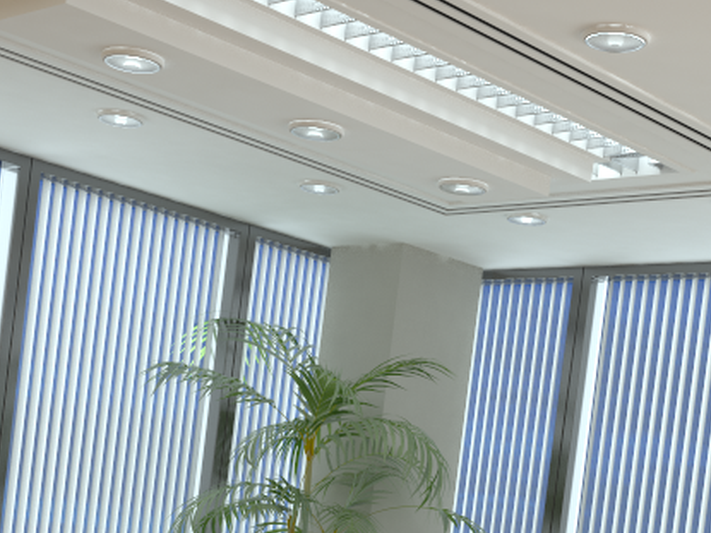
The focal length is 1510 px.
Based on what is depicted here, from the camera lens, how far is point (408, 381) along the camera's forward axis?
371 inches

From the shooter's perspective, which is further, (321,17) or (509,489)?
(509,489)

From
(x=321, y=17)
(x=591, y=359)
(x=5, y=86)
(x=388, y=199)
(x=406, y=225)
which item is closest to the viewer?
(x=321, y=17)

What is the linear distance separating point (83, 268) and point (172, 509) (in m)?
1.58

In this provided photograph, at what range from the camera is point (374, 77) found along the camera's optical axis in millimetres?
5925

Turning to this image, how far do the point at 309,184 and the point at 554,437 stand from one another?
8.14ft

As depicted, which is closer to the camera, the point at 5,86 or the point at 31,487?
the point at 5,86

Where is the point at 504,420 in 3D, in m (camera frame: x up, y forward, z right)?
(-0.99, 9.83, 0.96)

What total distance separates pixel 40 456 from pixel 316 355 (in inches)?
88.9

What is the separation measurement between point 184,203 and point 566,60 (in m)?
3.78

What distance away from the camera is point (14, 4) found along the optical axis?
5243mm

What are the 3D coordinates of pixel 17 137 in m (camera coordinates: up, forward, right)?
(0.64, 7.81, -1.71)

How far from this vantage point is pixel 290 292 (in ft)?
32.1

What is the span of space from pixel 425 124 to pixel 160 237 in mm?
3046

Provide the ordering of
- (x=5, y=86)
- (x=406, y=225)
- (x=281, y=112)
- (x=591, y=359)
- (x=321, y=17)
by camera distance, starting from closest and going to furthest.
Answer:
(x=321, y=17) < (x=281, y=112) < (x=5, y=86) < (x=406, y=225) < (x=591, y=359)

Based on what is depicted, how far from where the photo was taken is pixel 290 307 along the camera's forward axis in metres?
9.82

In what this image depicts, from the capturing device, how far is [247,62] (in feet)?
18.4

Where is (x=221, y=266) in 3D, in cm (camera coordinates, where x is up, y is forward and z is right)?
(0, 937, -82)

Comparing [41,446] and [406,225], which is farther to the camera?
[406,225]

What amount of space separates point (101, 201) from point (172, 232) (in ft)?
1.84

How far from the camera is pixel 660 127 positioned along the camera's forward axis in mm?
6324

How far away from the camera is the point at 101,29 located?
527 cm

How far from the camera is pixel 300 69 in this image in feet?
18.9
